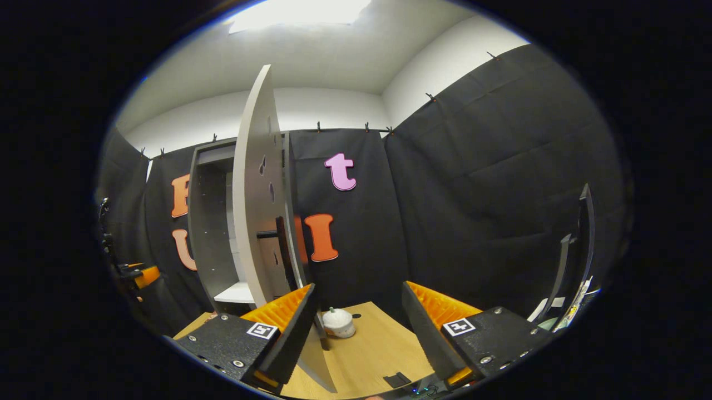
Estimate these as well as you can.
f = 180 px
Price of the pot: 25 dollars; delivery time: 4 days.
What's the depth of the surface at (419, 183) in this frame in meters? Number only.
1.16
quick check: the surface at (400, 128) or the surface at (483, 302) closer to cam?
surface at (483, 302)
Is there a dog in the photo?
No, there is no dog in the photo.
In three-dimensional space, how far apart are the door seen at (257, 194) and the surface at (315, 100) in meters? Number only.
2.26
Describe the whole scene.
A fisheye view shows a room hung with black cloth and decorated with colourful letters. A cabinet stands with its door open above a light wooden surface, where a white lidded pot sits. Two black and orange gripper fingers reach in from the bottom of the view.
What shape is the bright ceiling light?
Roughly rectangular
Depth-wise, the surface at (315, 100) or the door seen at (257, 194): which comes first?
door seen at (257, 194)
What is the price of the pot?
25 dollars
